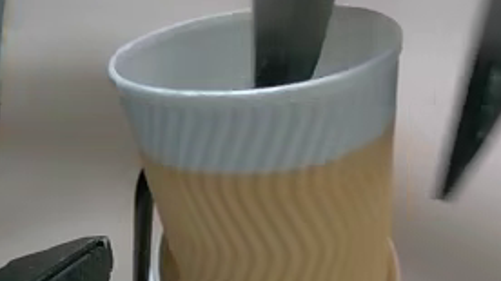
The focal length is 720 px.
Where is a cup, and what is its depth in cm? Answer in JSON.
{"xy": [267, 178], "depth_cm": 16.0}
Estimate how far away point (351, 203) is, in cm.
17.2
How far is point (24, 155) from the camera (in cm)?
32.9
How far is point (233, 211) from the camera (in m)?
0.165
